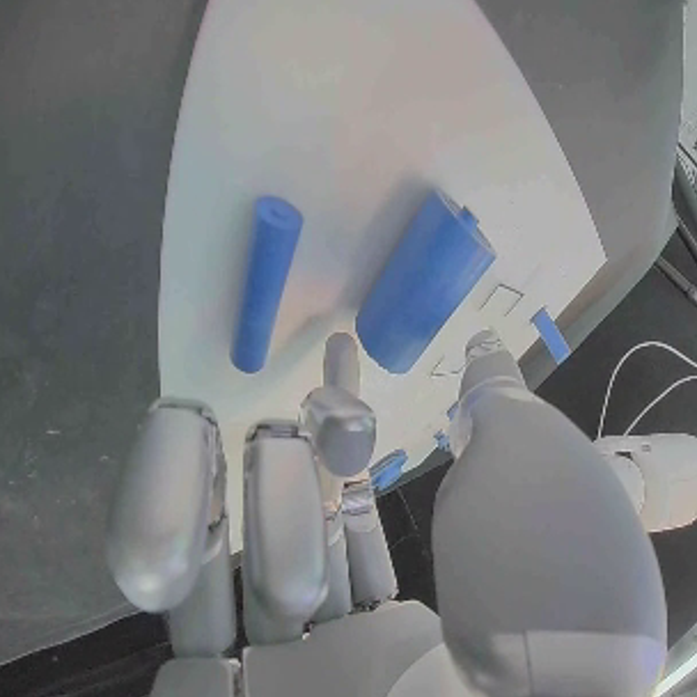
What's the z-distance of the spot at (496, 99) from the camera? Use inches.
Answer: I'd say 3.8 inches.
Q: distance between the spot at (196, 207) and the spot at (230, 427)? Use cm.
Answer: Best guess: 9.8 centimeters.
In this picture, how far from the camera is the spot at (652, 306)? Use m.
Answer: The depth is 0.470 meters.
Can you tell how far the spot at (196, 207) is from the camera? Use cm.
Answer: 8.2 centimeters.
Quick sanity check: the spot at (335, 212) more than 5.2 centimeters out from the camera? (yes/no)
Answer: yes
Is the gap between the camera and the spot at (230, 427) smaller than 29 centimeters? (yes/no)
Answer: yes
